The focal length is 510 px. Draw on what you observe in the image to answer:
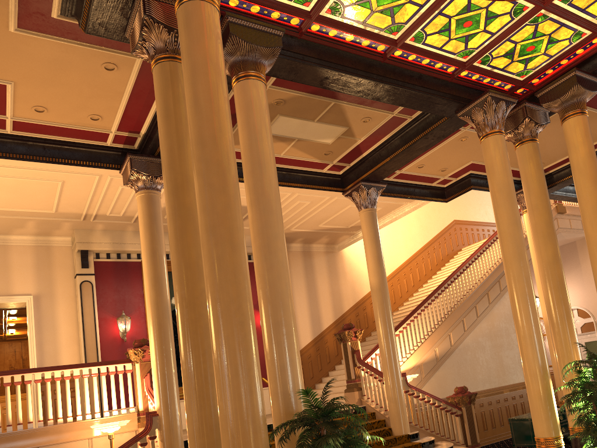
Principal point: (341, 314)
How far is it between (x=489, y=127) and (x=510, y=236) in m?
1.68

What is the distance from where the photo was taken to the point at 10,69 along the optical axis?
585 centimetres

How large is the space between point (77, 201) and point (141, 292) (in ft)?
9.42

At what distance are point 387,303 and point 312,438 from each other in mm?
6070

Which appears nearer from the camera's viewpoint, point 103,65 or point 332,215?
point 103,65

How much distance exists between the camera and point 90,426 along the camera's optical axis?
7307 mm

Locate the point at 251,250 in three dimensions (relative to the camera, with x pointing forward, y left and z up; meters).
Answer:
(13.61, 2.36, 1.71)

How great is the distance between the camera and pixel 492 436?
12764 mm

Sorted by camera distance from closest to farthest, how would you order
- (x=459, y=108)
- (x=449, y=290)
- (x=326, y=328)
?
1. (x=459, y=108)
2. (x=449, y=290)
3. (x=326, y=328)

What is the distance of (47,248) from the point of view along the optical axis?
11.5 metres

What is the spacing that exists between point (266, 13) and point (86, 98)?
8.95ft

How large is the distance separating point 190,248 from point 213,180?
0.86 meters

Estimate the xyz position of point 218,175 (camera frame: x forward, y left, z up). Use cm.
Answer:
(394, 95, 108)

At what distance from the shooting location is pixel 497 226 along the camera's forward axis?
24.5ft

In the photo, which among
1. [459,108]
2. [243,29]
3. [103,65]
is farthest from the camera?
[459,108]

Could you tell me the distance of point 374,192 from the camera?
10.1 m

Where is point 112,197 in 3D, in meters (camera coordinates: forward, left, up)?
(9.96, 4.48, 2.30)

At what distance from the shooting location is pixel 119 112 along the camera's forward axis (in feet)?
22.9

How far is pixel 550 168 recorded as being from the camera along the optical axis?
11740 mm

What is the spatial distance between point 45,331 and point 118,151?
5.28 m

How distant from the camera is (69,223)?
35.9ft

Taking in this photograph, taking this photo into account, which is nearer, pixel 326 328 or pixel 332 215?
pixel 332 215

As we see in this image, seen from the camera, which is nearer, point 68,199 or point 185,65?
point 185,65
